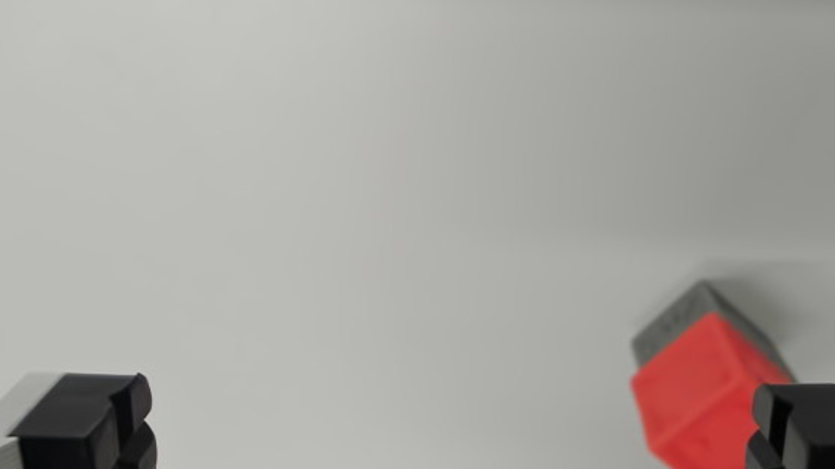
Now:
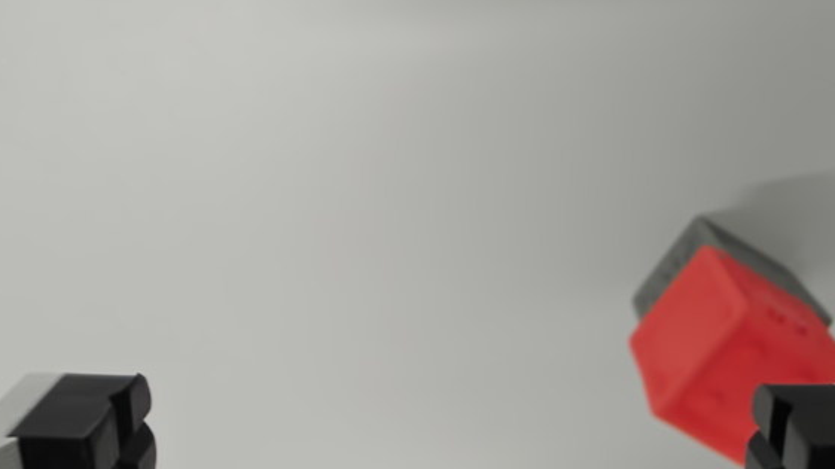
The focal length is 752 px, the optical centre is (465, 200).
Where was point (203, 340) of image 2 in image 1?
[242, 317]
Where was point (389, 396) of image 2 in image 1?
[399, 393]
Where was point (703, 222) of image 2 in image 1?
[705, 286]
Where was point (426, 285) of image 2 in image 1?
[453, 301]
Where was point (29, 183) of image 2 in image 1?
[112, 155]
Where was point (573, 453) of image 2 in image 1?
[553, 467]
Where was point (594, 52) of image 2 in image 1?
[640, 127]
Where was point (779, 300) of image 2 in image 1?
[766, 369]
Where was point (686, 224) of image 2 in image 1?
[689, 284]
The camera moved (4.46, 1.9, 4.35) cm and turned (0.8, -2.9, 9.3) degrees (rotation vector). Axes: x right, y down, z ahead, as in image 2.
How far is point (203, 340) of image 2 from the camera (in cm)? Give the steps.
In image 1: (242, 317)
Lens distortion: small
Corrected for the turn = (242, 317) rotated by (-0.8, 2.9, -9.3) degrees = (304, 357)
Disparity in x = 304 - 203 = 101 px
Pixels from centre = 304 - 465 = -161 px
Depth = (focal length * move right - pixels from centre * move ahead) / disparity = (752 * 4.46 - (-161) * 4.35) / 101 = (3353.92 - (-700.35)) / 101 = 4054.27 / 101 = 40.1 cm
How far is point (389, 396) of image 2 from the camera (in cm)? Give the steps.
In image 1: (399, 393)
Lens distortion: small
Corrected for the turn = (399, 393) rotated by (-0.8, 2.9, -9.3) degrees = (470, 409)
Disparity in x = 470 - 389 = 81 px
Pixels from centre = 470 - 465 = 5 px
Depth = (focal length * move right - pixels from centre * move ahead) / disparity = (752 * 4.46 - 5 * 4.35) / 81 = (3353.92 - 21.75) / 81 = 3332.17 / 81 = 41.1 cm
